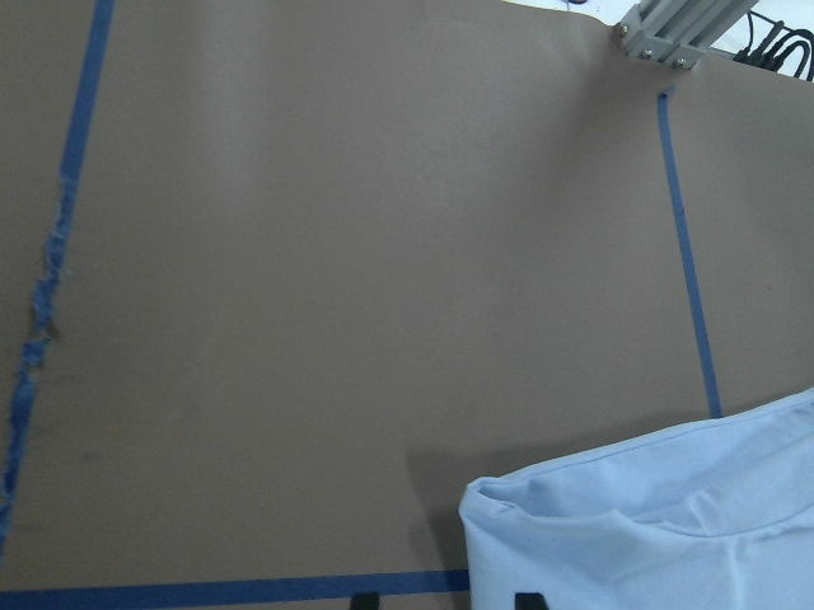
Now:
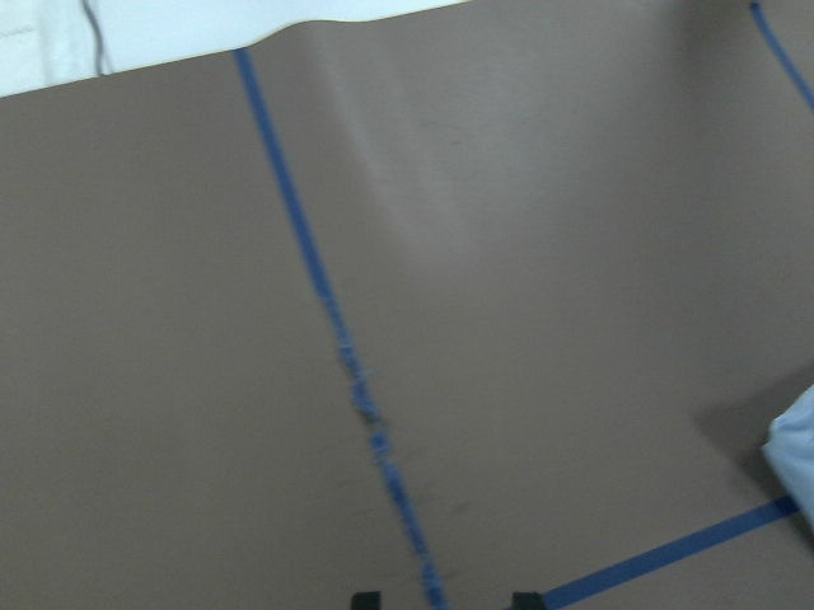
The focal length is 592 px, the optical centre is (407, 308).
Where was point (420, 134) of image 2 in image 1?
[263, 62]
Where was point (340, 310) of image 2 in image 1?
[75, 197]
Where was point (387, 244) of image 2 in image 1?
[168, 152]
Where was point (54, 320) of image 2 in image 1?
out of view
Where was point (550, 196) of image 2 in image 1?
[371, 178]
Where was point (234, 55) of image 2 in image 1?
out of view
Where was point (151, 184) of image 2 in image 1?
out of view
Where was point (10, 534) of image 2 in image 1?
out of view
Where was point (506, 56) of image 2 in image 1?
[393, 31]
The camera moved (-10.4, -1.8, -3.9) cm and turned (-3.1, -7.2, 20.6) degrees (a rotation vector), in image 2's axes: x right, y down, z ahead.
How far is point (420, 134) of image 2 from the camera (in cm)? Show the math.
Match in image 1: (263, 62)
Lens distortion: small
Corrected for the turn = (263, 62) rotated by (3.1, 7.2, -20.6) degrees = (255, 86)
Parallax in x = 255 − 420 = -165 px
Pixels from centre = 255 − 407 = -152 px
Depth = (focal length × move right − pixels from centre × move ahead) ÷ parallax = (592 × (-10.4) − (-152) × (-3.9)) ÷ (-165) = (-6156.8 − 592.8) ÷ (-165) = -6749.6 ÷ (-165) = 40.9 cm
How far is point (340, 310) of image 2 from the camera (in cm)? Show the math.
Match in image 1: (75, 197)
Lens distortion: small
Corrected for the turn = (75, 197) rotated by (3.1, 7.2, -20.6) degrees = (142, 277)
Parallax in x = 142 − 340 = -198 px
Pixels from centre = 142 − 407 = -265 px
Depth = (focal length × move right − pixels from centre × move ahead) ÷ parallax = (592 × (-10.4) − (-265) × (-3.9)) ÷ (-198) = (-6156.8 − 1033.5) ÷ (-198) = -7190.3 ÷ (-198) = 36.3 cm
